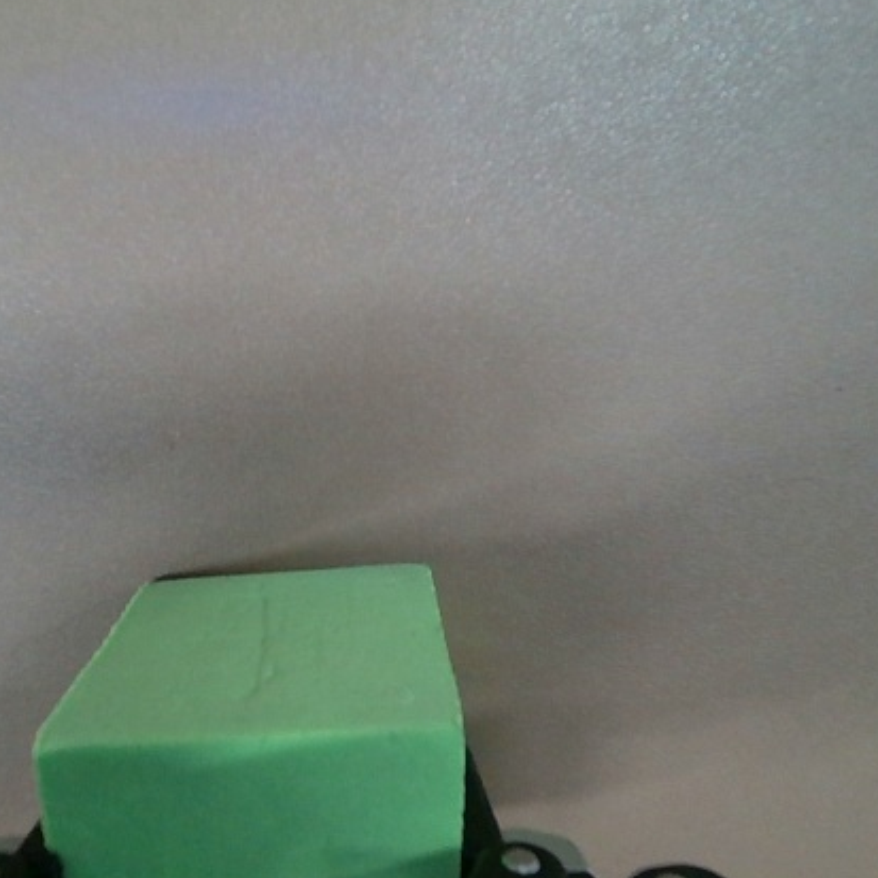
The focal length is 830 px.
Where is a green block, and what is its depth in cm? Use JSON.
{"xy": [251, 757], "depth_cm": 11.2}
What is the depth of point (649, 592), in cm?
16.3
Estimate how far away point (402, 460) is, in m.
0.16
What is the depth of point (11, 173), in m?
0.15
